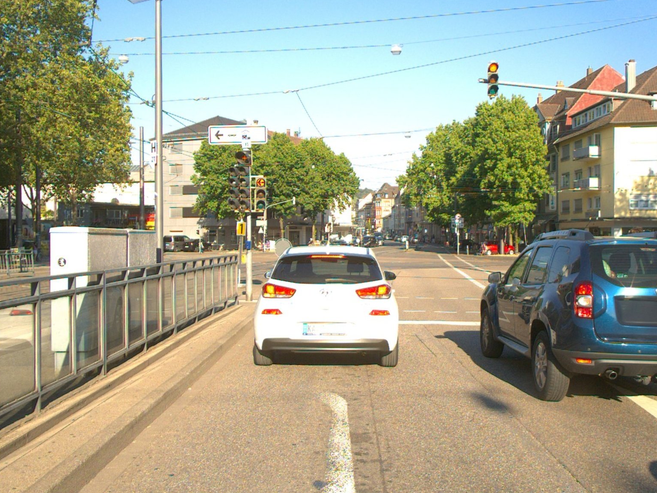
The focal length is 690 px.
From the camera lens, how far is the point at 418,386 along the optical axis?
7.43 meters

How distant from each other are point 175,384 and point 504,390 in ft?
11.1

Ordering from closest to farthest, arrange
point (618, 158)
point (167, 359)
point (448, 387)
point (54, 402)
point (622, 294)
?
point (54, 402) → point (622, 294) → point (448, 387) → point (167, 359) → point (618, 158)

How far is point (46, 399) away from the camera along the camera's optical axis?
5.53 m

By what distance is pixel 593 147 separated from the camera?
61.7 m

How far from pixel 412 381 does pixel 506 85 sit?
40.5ft

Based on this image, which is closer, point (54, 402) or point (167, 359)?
point (54, 402)

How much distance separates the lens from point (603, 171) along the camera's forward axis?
61129 millimetres

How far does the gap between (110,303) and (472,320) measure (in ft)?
28.4

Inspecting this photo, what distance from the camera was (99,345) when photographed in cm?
672

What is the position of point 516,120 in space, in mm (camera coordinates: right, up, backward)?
(18139, 11601, -66014)

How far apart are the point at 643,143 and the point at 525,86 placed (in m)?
46.2

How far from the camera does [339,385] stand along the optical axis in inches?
303

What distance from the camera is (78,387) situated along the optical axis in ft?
20.5

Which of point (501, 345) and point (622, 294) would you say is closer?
point (622, 294)

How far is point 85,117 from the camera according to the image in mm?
45389

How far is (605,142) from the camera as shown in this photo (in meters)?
60.6

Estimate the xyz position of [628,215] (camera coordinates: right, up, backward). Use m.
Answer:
(25.94, 2.52, -58.75)

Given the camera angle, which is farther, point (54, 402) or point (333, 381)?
point (333, 381)

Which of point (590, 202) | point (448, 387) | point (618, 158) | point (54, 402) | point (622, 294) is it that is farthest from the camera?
point (590, 202)

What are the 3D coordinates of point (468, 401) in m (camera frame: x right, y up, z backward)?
(1.38, -1.45, -6.74)

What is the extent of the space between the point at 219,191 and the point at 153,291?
72.0 meters

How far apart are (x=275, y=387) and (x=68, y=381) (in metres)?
2.45
